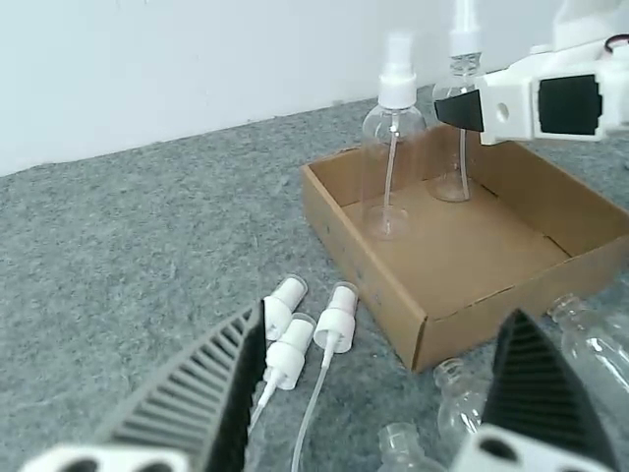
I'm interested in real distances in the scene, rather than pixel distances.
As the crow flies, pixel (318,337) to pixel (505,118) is 174 millimeters.
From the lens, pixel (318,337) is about 295 millimeters away.
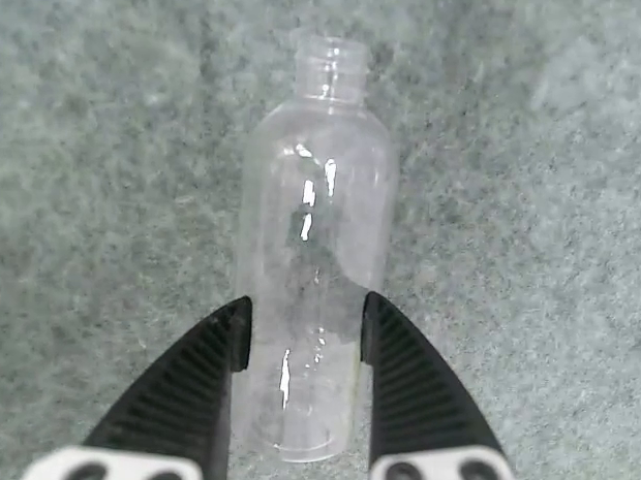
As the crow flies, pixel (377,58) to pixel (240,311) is 89 millimeters.
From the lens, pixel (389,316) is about 125 millimeters away.
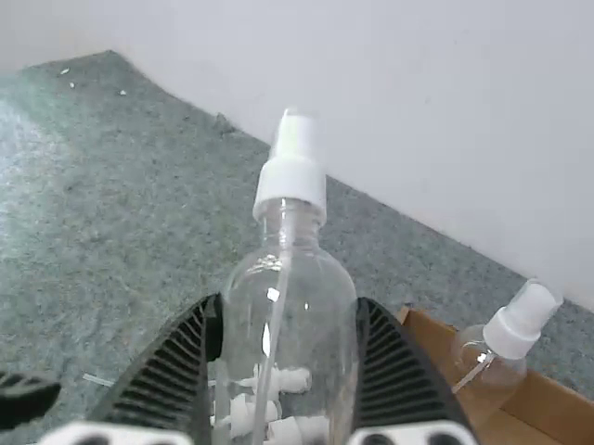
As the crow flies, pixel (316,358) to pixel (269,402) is 18 millimeters.
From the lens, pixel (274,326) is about 123 millimeters away.
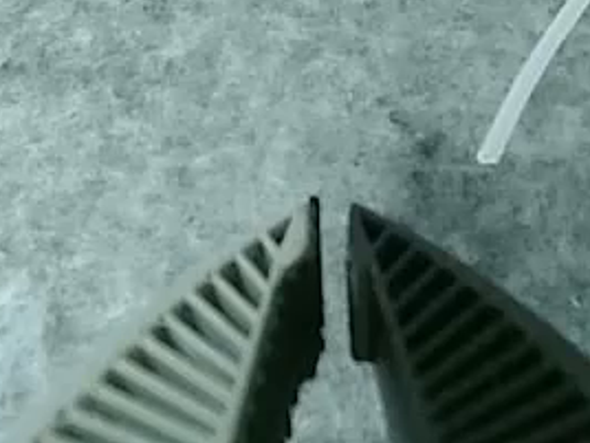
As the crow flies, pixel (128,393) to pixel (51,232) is 70 millimeters.
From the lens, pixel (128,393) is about 105 millimeters away.
